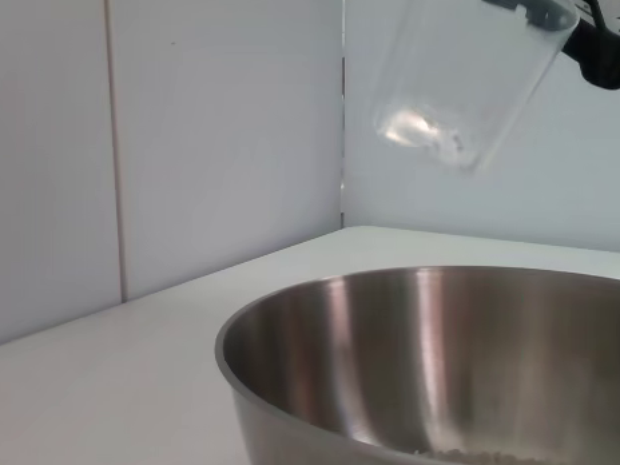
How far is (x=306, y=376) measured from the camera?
374 millimetres

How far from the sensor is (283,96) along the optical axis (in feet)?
2.802

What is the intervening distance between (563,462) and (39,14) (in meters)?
0.444

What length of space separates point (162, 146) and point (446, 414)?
1.279 ft

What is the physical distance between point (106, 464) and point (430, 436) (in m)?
0.160

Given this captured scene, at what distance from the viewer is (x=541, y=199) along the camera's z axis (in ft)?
2.893

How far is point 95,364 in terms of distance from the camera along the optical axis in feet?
1.765

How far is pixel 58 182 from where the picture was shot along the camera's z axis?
60.5cm

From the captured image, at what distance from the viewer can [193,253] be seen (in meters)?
0.751

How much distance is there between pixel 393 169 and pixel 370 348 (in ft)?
1.918

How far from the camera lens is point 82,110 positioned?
61.7 cm

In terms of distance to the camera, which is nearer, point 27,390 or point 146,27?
point 27,390

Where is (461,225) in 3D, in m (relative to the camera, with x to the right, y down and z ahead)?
(0.175, -0.009, 0.932)

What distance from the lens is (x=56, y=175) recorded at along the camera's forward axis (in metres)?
0.603

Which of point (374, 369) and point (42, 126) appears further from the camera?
point (42, 126)

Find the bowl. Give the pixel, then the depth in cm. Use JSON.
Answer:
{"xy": [460, 361], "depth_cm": 40.1}

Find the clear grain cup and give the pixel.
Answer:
(467, 60)

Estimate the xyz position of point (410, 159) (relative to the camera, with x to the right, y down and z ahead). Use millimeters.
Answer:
(118, -85, 949)

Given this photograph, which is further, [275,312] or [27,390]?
[27,390]
